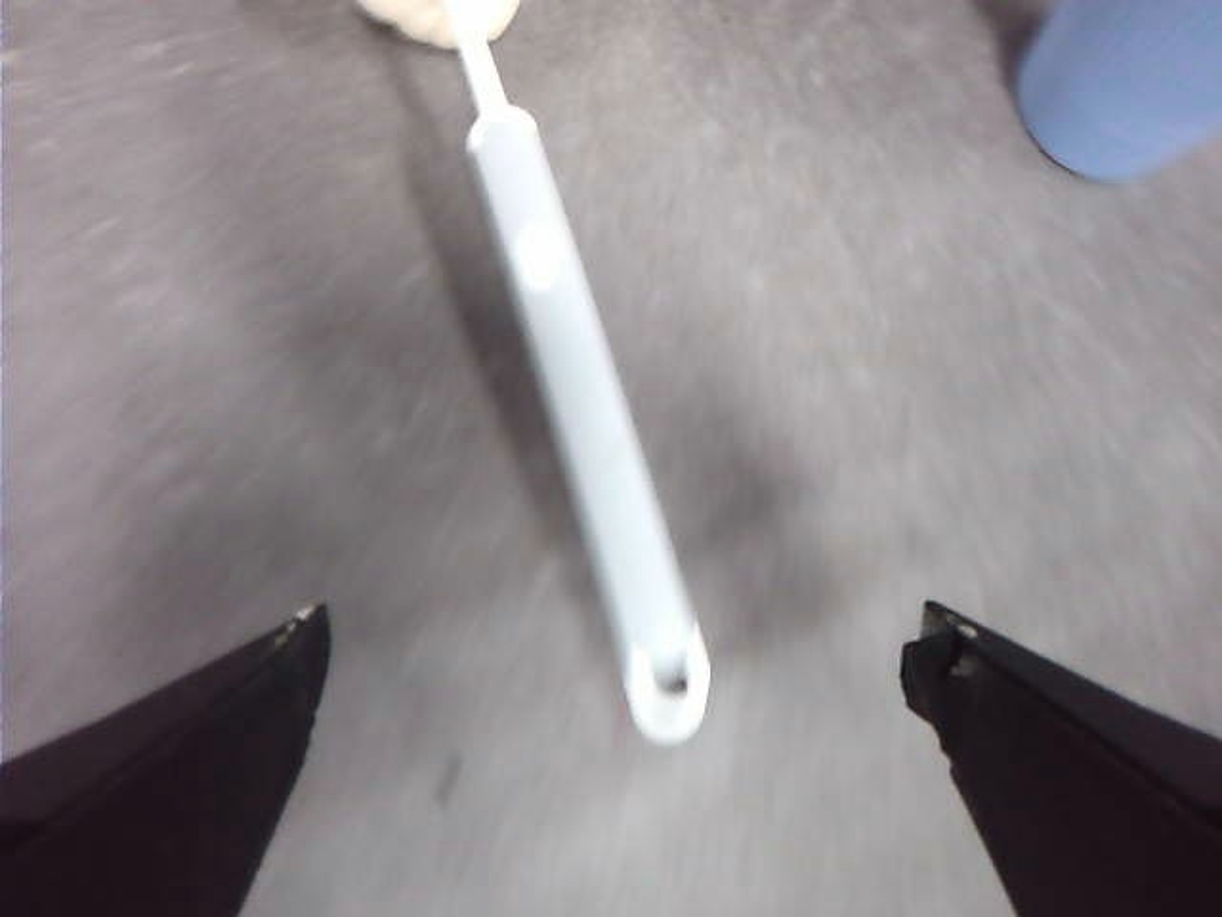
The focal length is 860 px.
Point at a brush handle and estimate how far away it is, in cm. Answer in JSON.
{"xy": [663, 660], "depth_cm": 21.9}
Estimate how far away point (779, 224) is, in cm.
26.6
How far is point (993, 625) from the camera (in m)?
0.242
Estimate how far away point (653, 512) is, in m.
0.225
